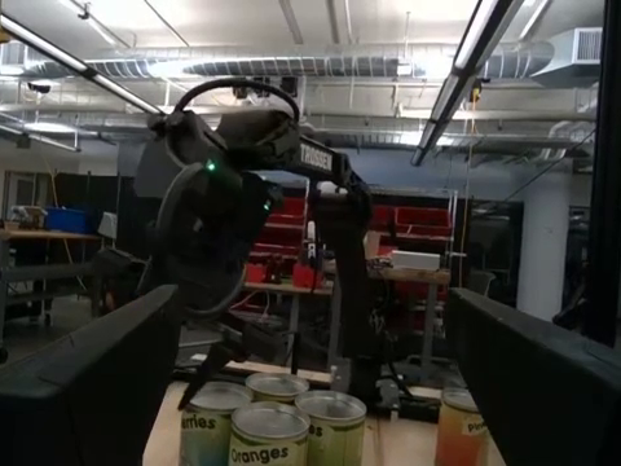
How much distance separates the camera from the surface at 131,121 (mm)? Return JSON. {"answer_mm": 5050}
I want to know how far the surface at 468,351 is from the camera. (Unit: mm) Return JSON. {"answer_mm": 99}
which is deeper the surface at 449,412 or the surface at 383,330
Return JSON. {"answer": "surface at 383,330"}
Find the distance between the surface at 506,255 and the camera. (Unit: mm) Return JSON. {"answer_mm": 5036}
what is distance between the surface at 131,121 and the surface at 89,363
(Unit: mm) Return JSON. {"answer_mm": 5625}
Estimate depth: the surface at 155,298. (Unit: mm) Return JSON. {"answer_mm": 92}
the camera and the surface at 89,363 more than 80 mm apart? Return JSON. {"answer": false}
